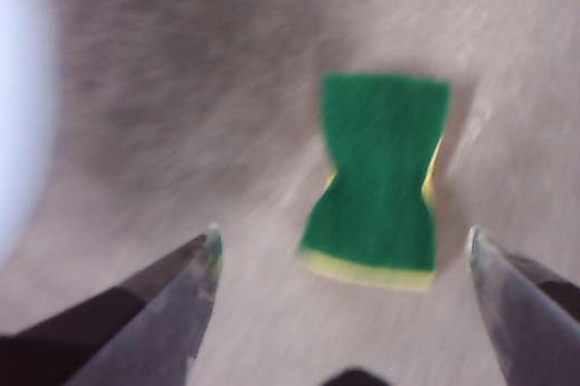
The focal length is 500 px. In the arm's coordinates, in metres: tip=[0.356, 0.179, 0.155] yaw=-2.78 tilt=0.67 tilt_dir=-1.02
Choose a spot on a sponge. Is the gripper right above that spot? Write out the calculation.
Sponge: at (369, 235)
Spot straight below the gripper: (379, 264)
Gap right in the picture ≈ -0.005 m
Gap up in the picture ≈ 0.015 m
Picture right, in the arm's axes = (cos(yaw), sin(yaw)) = (cos(-2.78), sin(-2.78)) = (-0.935, -0.354)
Picture up, in the arm's axes = (-sin(yaw), cos(yaw)) = (0.354, -0.935)
Move = gap right × picture right + gap up × picture up = -0.005 × (-0.935, -0.354) + 0.015 × (0.354, -0.935) = (0.010, -0.012) m
Goal = tip + move = (0.356, 0.179) + (0.010, -0.012) = (0.366, 0.167) m
Length of the move = √(0.010² + (-0.012)²) = 0.016 m
Lined up (within 0.02 m)? 0.016 < 0.02, so yes
